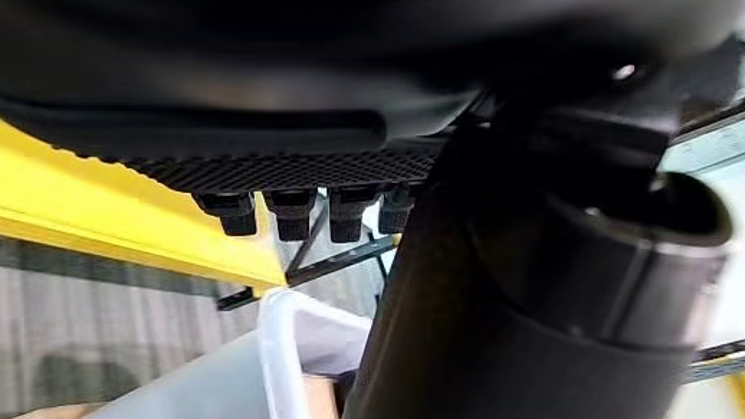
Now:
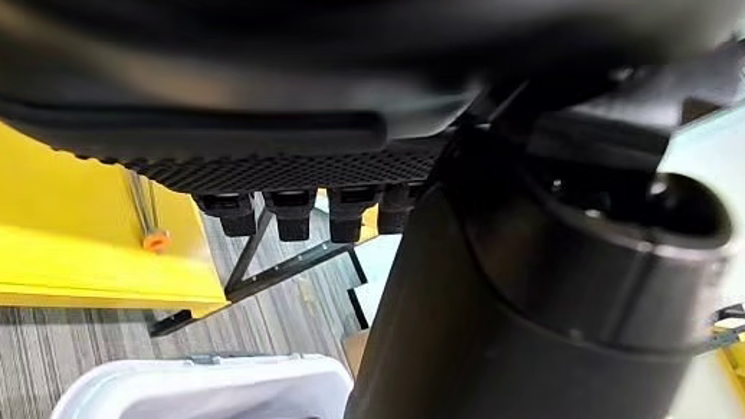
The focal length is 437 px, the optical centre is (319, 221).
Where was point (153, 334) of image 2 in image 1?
[219, 308]
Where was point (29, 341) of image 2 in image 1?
[133, 300]
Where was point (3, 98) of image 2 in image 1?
on the gripper
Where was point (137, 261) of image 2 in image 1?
[224, 239]
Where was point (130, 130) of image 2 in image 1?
on the gripper
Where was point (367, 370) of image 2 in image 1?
on the gripper
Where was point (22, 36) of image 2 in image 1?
on the gripper
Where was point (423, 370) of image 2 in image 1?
on the gripper
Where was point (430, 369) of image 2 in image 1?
on the gripper
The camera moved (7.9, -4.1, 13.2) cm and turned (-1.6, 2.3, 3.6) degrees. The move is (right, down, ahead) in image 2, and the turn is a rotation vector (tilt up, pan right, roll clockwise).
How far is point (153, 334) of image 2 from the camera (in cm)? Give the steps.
Match in image 1: (219, 308)
Lens distortion: small
With the camera's turn undone = (219, 308) rotated by (1.6, -2.3, -3.6) degrees = (206, 303)
Parallax in x = 206 - 153 = 53 px
Pixels from centre = 206 - 319 = -113 px
Depth = (focal length × move right - pixels from centre × move ahead) / parallax = (437 × 7.9 - (-113) × 13.2) / 53 = (3452.3 - (-1491.6)) / 53 = 4943.9 / 53 = 93.3 cm
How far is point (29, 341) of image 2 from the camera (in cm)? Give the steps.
Match in image 1: (133, 300)
Lens distortion: small
With the camera's turn undone = (133, 300) rotated by (1.6, -2.3, -3.6) degrees = (118, 301)
Parallax in x = 118 - 29 = 89 px
Pixels from centre = 118 - 319 = -201 px
Depth = (focal length × move right - pixels from centre × move ahead) / parallax = (437 × 7.9 - (-201) × 13.2) / 89 = (3452.3 - (-2653.2)) / 89 = 6105.5 / 89 = 68.6 cm
